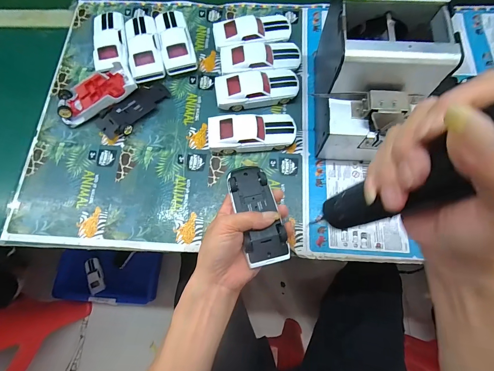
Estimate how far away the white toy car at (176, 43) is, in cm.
45.1
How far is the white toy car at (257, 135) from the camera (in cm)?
39.8
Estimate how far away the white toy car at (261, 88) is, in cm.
42.1
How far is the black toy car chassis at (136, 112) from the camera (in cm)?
42.2
